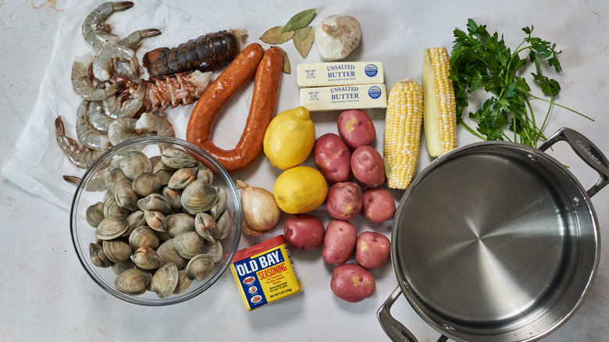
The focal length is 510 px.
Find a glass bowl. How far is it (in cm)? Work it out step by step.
Pixel: (95, 197)
Edges: (70, 223), (240, 222)
Size in pixels = sqrt((240 - 70)^2 + (223 - 222)^2) = 170 px
True size ≈ 22.5 cm
Depth = focal length * true size / size in pixels = 510 * 22.5 / 170 = 67.5 cm
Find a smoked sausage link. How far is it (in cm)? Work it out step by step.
Pixel: (256, 107)
Edges: (215, 158), (270, 48)
Size in pixels = sqrt((270 - 215)^2 + (158 - 48)^2) = 123 px
True size ≈ 17.3 cm
Depth = focal length * true size / size in pixels = 510 * 17.3 / 123 = 71.7 cm
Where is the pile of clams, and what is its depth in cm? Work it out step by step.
Pixel: (158, 222)
Edges: (151, 290), (164, 148)
Size in pixels = sqrt((164 - 151)^2 + (290 - 148)^2) = 143 px
True size ≈ 17.8 cm
Depth = focal length * true size / size in pixels = 510 * 17.8 / 143 = 63.5 cm
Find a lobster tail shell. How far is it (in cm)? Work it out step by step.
Pixel: (194, 55)
Edges: (144, 66), (240, 43)
Size in pixels = sqrt((240 - 144)^2 + (66 - 43)^2) = 99 px
True size ≈ 14.2 cm
Depth = focal length * true size / size in pixels = 510 * 14.2 / 99 = 73.2 cm
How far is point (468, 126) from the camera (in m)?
0.752
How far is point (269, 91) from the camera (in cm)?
72.2
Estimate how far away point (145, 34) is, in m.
0.748
